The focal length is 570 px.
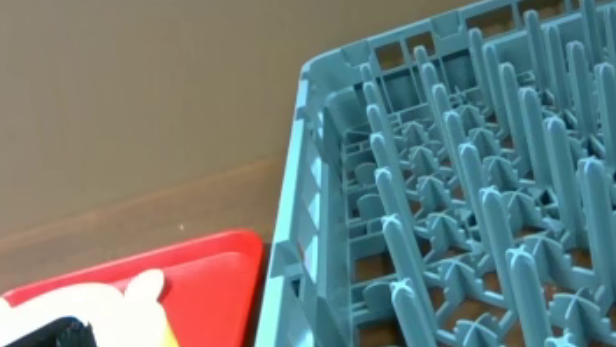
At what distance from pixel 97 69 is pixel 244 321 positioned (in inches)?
13.76

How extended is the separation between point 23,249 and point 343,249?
439mm

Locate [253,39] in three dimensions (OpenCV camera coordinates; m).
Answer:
(-0.055, -0.138, 0.586)

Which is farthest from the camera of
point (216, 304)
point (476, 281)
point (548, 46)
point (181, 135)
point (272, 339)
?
point (181, 135)

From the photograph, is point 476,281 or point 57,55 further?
point 57,55

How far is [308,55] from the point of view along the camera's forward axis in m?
0.590

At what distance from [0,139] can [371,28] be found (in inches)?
16.90

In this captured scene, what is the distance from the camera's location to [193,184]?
2.174 ft

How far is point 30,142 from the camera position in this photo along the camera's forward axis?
0.664 m

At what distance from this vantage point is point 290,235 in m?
0.302

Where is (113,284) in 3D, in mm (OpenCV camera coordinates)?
(-168, 96, 521)

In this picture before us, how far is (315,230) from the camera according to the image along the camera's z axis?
350mm

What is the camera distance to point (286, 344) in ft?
0.807

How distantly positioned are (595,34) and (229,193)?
0.392m

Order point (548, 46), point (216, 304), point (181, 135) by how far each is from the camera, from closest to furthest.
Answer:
point (216, 304) → point (548, 46) → point (181, 135)

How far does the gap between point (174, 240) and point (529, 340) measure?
381mm

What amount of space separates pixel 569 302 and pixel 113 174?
535 millimetres

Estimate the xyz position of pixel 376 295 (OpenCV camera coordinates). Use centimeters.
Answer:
(4.3, 7.5, 35.5)

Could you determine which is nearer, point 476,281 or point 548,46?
point 476,281

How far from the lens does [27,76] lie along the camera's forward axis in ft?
2.042

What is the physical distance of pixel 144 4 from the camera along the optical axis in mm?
574

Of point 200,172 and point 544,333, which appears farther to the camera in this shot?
point 200,172

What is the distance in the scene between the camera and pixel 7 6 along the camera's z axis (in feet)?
1.918
